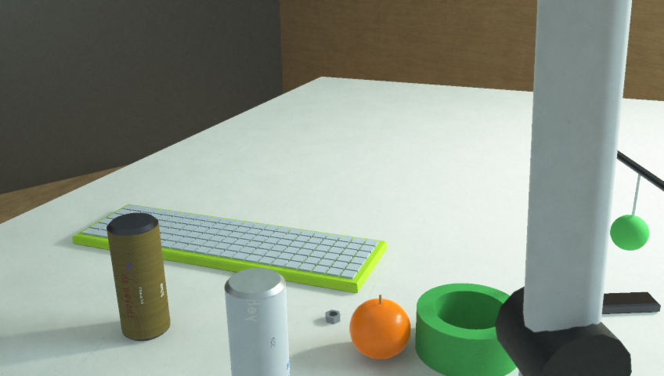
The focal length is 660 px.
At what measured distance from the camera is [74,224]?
1023 millimetres

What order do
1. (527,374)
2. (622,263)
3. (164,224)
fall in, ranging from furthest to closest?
(164,224), (622,263), (527,374)

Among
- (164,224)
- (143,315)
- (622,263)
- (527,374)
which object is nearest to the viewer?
(527,374)

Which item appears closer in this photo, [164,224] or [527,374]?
[527,374]

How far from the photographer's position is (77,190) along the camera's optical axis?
3.808 feet

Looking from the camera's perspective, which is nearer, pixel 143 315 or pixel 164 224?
pixel 143 315

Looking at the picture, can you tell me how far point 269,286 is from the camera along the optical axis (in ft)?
1.843

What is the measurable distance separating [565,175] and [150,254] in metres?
0.447

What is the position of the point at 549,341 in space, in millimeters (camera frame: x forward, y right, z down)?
(442, 146, 103)

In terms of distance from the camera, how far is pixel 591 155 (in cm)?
39.8

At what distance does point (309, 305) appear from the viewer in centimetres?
78.9

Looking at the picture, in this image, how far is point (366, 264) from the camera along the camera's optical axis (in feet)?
2.804

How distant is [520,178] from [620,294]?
42.8 cm

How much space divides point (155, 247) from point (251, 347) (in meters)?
0.190

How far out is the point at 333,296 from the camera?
807 millimetres

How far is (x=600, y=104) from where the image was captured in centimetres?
38.7

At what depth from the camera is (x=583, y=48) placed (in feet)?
1.232

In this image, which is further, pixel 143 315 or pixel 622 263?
pixel 622 263

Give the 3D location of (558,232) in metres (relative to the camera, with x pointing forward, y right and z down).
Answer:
(0.420, 0.144, 0.028)

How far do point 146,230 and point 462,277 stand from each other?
1.316 ft

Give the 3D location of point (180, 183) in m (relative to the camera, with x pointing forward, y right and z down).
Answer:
(1.186, -0.273, -0.008)

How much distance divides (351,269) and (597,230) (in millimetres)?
449

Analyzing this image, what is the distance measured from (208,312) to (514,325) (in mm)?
410
